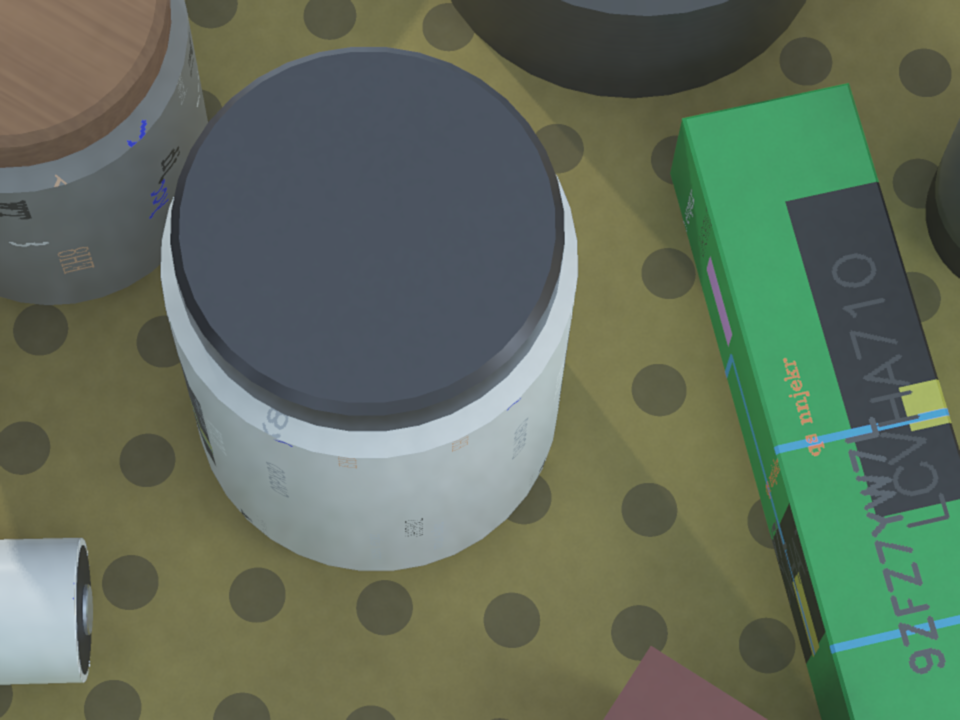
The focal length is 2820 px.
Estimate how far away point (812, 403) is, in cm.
64.2
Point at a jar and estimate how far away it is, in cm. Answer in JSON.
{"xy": [371, 304], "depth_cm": 55.9}
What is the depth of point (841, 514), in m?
0.63
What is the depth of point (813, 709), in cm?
65.6
